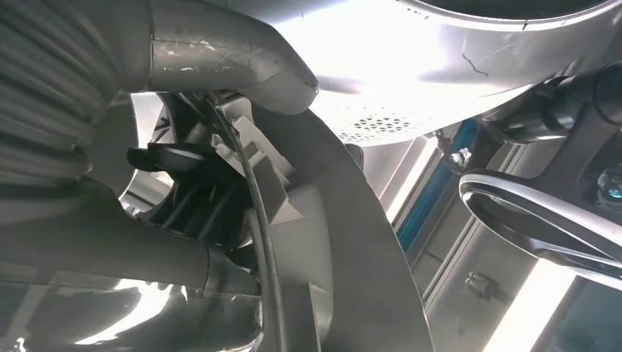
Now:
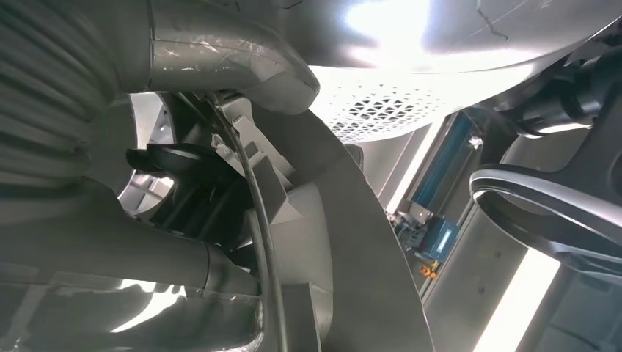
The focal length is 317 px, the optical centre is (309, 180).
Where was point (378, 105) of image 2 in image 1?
[379, 121]
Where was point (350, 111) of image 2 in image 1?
[355, 125]
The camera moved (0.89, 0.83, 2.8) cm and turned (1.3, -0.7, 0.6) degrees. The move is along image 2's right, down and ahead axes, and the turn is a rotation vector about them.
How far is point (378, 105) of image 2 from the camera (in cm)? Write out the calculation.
In image 1: (379, 121)
Lens distortion: small
Without the rotation = (379, 121) rotated by (-1.3, 0.7, -0.6) degrees = (382, 128)
Disparity in y = 128 - 105 = 23 px
Pixels from centre = 128 - 180 = -52 px
Depth = (focal length × move down - pixels from centre × move ahead) / disparity = (317 × 0.83 - (-52) × 2.8) / 23 = (263.11 - (-145.6)) / 23 = 408.71 / 23 = 17.8 cm
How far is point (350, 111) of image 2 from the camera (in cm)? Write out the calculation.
In image 1: (355, 125)
Lens distortion: small
Without the rotation = (355, 125) rotated by (-1.3, 0.7, -0.6) degrees = (358, 132)
Disparity in y = 132 - 111 = 21 px
Pixels from centre = 132 - 180 = -48 px
Depth = (focal length × move down - pixels from centre × move ahead) / disparity = (317 × 0.83 - (-48) × 2.8) / 21 = (263.11 - (-134.4)) / 21 = 397.51 / 21 = 18.9 cm
